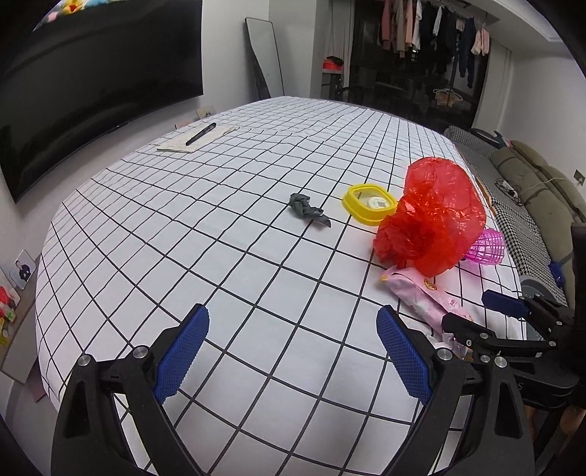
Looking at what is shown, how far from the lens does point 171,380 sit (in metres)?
0.065

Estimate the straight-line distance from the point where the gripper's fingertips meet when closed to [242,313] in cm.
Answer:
6.5

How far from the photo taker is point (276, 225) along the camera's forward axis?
255 mm

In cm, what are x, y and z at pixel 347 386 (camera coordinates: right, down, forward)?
(3.9, 10.3, 13.7)

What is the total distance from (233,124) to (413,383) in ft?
2.169

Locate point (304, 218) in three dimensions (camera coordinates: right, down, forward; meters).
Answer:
(0.013, -0.031, 0.264)

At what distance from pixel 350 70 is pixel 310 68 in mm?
1530

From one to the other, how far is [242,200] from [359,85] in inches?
147.45

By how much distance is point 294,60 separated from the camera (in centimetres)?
171.9

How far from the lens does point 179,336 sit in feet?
0.263

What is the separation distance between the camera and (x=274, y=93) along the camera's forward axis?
2027 millimetres

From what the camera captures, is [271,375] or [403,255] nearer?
[271,375]

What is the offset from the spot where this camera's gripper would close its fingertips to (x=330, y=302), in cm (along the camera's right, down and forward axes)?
(3.3, 1.5, 5.7)

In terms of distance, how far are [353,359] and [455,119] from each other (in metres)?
3.963

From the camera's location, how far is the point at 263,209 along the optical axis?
0.273 meters

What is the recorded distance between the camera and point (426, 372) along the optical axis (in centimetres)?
6.1

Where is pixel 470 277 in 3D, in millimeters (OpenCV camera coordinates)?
(217, 39, 211)

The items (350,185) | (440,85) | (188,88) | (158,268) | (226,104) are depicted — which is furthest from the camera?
(440,85)

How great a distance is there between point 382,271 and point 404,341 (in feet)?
0.461

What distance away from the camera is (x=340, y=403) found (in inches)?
5.03

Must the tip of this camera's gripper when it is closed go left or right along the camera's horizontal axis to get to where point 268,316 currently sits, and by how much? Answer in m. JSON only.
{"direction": "left", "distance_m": 0.020}

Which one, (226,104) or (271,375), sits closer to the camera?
(271,375)

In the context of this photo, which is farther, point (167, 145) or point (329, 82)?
point (329, 82)

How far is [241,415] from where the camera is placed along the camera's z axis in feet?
0.390

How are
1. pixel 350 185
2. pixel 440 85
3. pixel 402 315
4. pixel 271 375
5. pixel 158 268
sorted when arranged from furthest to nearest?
pixel 440 85 → pixel 350 185 → pixel 158 268 → pixel 402 315 → pixel 271 375

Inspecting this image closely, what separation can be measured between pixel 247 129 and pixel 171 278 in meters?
0.455

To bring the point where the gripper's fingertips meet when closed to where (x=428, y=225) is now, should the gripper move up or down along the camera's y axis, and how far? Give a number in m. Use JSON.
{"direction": "up", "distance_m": 0.051}
